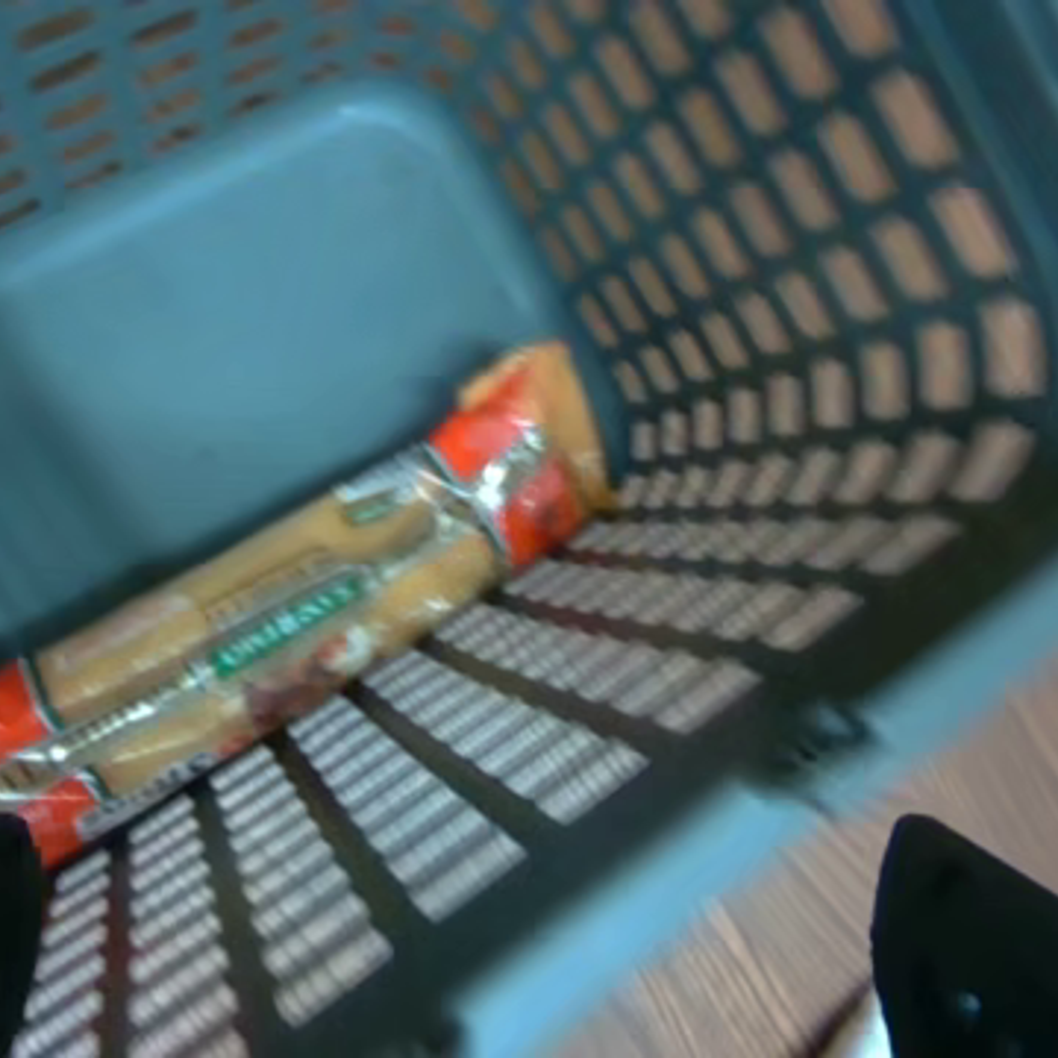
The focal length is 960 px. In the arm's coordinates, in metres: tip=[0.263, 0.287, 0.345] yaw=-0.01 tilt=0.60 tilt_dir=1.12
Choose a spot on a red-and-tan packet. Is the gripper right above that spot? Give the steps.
Red-and-tan packet: at (263, 636)
Going straight down, the gripper lands at: (231, 677)
Error right in the picture ≈ 0.012 m
Error up in the picture ≈ 0.015 m
Picture right, in the arm's axes = (cos(yaw), sin(yaw)) = (cos(-0.01), sin(-0.01)) = (1.000, -0.010)
Picture up, in the arm's axes = (-sin(yaw), cos(yaw)) = (0.010, 1.000)
Move = error right · picture right + error up · picture up = 0.012 · (1.000, -0.010) + 0.015 · (0.010, 1.000) = (0.012, 0.015) m
Target = tip + move = (0.263, 0.287) + (0.012, 0.015) = (0.275, 0.302) m
Length of the move = √(0.012² + 0.015²) = 0.019 m
Lined up (within 0.02 m)? 0.019 < 0.02, so yes
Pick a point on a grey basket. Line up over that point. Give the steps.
Grey basket: at (1030, 383)
Going straight down, the gripper lands at: (231, 677)
Error right in the picture ≈ 0.204 m
Error up in the picture ≈ 0.090 m
Picture right, in the arm's axes = (cos(yaw), sin(yaw)) = (cos(-0.01), sin(-0.01)) = (1.000, -0.010)
Picture up, in the arm's axes = (-sin(yaw), cos(yaw)) = (0.010, 1.000)
Move = error right · picture right + error up · picture up = 0.204 · (1.000, -0.010) + 0.090 · (0.010, 1.000) = (0.205, 0.088) m
Target = tip + move = (0.263, 0.287) + (0.205, 0.088) = (0.468, 0.375) m
Length of the move = √(0.205² + 0.088²) = 0.223 m
Lined up before the move (within 0.02 m)? 0.223 ≥ 0.02, so no
